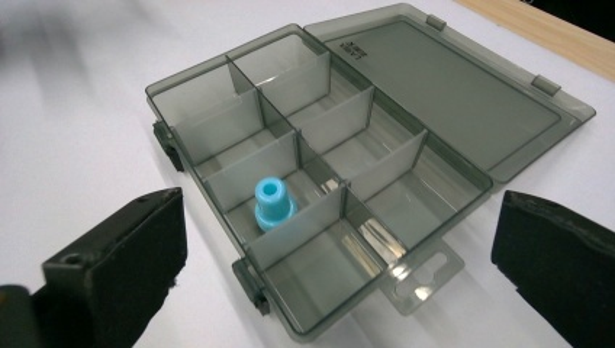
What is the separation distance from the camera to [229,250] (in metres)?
0.20

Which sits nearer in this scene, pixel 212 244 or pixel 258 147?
pixel 212 244

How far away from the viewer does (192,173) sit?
18.3cm

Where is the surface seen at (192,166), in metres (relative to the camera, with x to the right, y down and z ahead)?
(-0.067, -0.005, 0.183)

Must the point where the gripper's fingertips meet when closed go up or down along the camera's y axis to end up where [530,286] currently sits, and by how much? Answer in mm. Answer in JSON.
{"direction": "down", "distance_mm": 22}

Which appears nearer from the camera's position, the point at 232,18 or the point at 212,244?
the point at 212,244

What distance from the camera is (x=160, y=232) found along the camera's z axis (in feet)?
0.22

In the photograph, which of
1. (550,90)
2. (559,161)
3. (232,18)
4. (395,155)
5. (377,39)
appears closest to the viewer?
(395,155)

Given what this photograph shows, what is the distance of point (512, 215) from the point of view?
0.08m

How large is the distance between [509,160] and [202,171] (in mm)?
217

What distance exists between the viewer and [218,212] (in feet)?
0.54

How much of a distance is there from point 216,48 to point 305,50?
0.11 meters

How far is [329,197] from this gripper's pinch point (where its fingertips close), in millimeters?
59

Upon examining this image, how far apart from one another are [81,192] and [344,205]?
190mm

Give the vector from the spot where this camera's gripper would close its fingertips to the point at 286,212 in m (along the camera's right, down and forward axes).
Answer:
(-0.021, 0.016, 0.071)

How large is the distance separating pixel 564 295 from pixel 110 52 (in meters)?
0.39

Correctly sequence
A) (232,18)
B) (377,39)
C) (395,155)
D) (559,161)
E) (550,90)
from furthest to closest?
(232,18)
(377,39)
(550,90)
(559,161)
(395,155)

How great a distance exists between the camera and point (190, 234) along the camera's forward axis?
20.5cm

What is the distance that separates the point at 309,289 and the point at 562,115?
0.23 meters

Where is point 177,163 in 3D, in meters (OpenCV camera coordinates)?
(-0.090, -0.007, 0.218)

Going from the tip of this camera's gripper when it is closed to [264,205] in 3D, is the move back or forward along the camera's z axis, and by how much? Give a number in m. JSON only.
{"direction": "forward", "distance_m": 0.062}

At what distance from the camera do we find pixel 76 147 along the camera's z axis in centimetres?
25.1

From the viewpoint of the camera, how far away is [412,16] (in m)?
0.32

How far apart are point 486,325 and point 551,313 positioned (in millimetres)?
112

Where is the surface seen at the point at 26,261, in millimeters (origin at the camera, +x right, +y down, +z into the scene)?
(-178, 56, 199)

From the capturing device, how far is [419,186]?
0.21 m

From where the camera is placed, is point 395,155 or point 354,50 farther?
point 354,50
